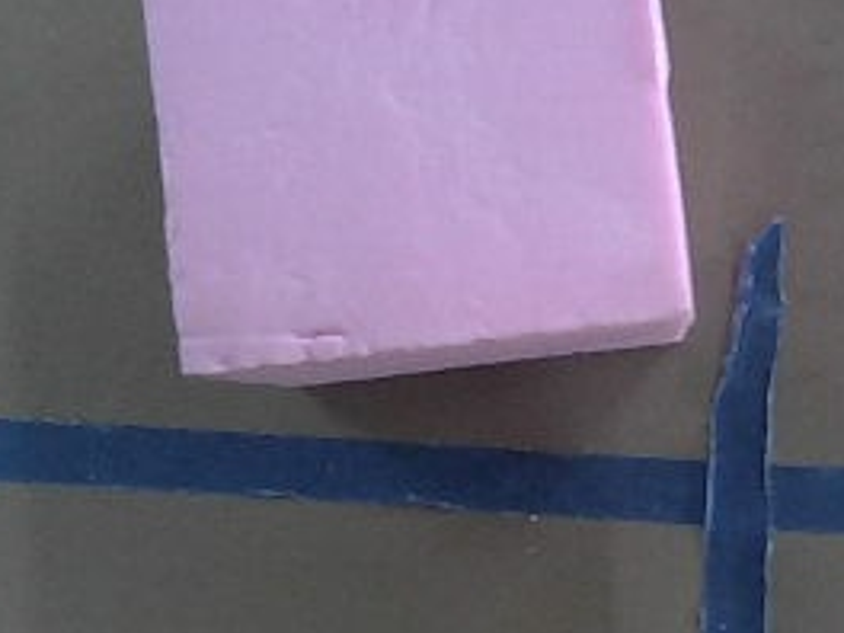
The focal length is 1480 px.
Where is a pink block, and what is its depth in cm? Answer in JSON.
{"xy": [404, 23], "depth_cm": 17.1}
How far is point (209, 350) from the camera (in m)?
0.17
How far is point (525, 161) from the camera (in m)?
0.17
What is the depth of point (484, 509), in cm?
22.6
